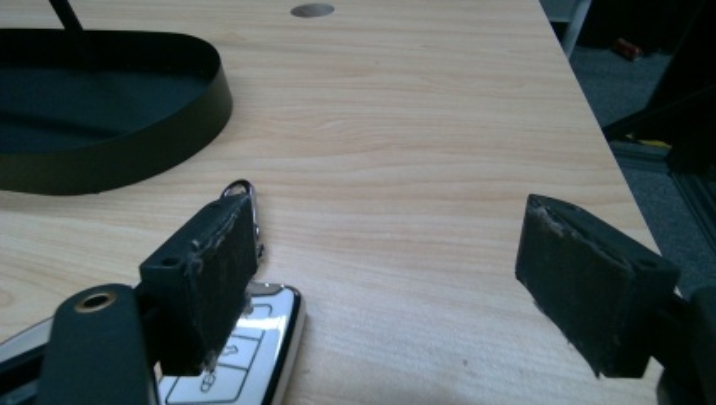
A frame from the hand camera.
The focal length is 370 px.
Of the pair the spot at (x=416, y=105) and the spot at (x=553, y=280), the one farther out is the spot at (x=416, y=105).
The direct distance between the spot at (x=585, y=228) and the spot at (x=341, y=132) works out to 0.180 m.
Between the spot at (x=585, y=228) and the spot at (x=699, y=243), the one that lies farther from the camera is the spot at (x=699, y=243).
